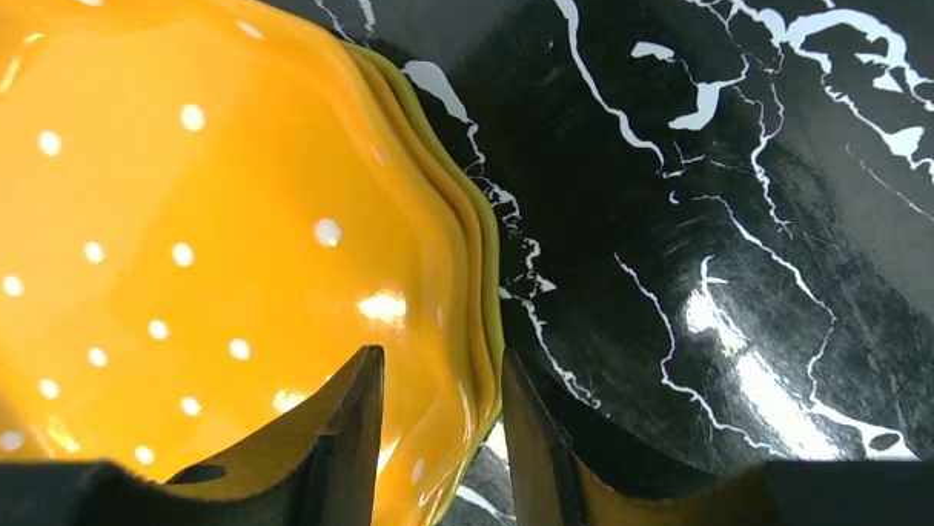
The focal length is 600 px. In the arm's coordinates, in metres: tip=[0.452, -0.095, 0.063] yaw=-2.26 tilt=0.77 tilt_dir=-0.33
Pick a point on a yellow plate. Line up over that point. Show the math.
Yellow plate: pixel (194, 214)
Going straight down, the gripper lands at: (446, 357)
Offset right in the picture: about -0.075 m
Offset up in the picture: about 0.036 m
Picture right, in the arm's axes = (cos(yaw), sin(yaw)) = (cos(-2.26), sin(-2.26)) = (-0.636, -0.772)
Picture up, in the arm's axes = (-sin(yaw), cos(yaw)) = (0.772, -0.636)
Move = offset right * picture right + offset up * picture up = -0.075 * (-0.636, -0.772) + 0.036 * (0.772, -0.636) = (0.075, 0.035) m
Goal = tip + move = (0.452, -0.095) + (0.075, 0.035) = (0.527, -0.060) m
Length of the move = sqrt(0.075^2 + 0.035^2) = 0.083 m
Lined up before the move (within 0.02 m)? 0.083 >= 0.02, so no
